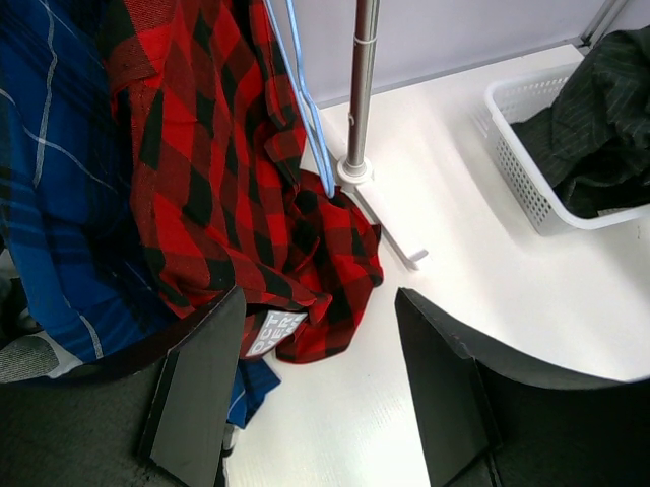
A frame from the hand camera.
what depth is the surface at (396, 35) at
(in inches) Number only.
25.8
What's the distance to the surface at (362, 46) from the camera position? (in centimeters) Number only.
40.4
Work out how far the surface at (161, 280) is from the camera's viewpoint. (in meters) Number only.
0.225
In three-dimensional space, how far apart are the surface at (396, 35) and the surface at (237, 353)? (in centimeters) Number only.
66.5
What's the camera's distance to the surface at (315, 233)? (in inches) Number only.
20.9
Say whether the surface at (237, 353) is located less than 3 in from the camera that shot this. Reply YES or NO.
NO
